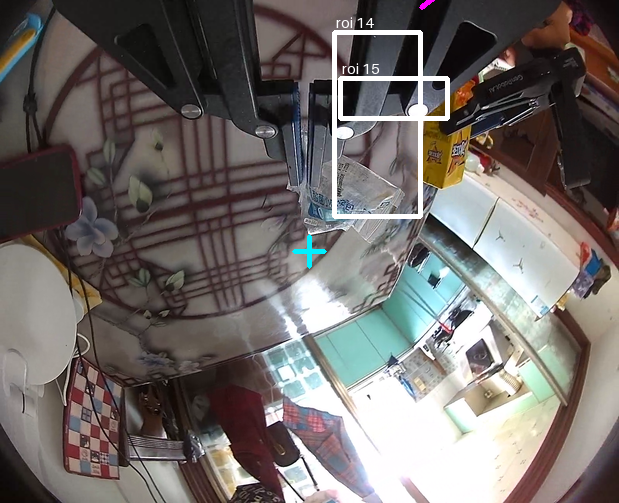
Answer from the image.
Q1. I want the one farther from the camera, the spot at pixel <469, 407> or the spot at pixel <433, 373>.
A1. the spot at pixel <433, 373>

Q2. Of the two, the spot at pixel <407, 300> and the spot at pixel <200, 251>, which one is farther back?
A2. the spot at pixel <407, 300>

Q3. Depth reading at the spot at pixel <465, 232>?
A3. 5.2ft

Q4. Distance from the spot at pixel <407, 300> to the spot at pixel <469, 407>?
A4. 5.6ft

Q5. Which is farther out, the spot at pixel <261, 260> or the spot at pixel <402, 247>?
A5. the spot at pixel <402, 247>

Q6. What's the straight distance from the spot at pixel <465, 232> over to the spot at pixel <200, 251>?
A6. 6.2ft

